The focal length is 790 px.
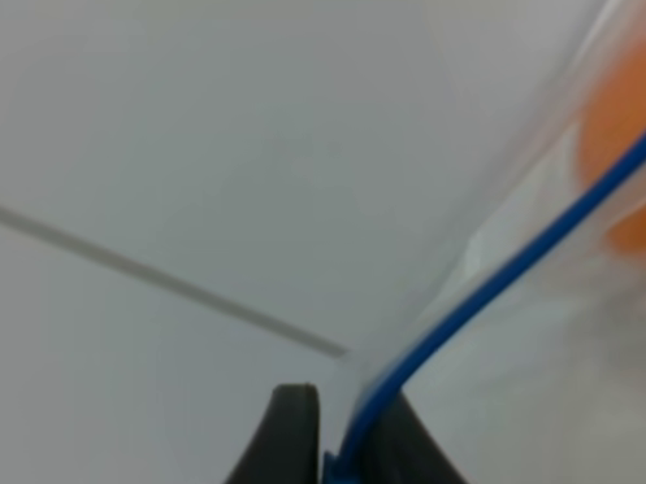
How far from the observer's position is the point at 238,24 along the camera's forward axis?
1.110 ft

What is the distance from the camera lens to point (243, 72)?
349 mm

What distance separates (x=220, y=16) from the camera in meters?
0.337

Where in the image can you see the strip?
(469, 313)

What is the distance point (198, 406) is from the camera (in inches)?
15.73

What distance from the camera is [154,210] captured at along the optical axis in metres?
0.391

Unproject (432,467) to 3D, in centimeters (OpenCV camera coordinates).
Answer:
(1.3, 2.7, 9.4)

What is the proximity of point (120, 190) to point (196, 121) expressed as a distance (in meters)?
0.056

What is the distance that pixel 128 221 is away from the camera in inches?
15.55

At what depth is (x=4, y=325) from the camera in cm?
38.1

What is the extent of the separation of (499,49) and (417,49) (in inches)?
1.36

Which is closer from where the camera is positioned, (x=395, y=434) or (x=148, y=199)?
(x=395, y=434)

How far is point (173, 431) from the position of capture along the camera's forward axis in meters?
0.392

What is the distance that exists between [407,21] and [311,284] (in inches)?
5.63

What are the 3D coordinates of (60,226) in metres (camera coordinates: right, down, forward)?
(-0.133, -0.008, 0.400)

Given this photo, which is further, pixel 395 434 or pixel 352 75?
pixel 352 75

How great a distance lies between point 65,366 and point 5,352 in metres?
0.028
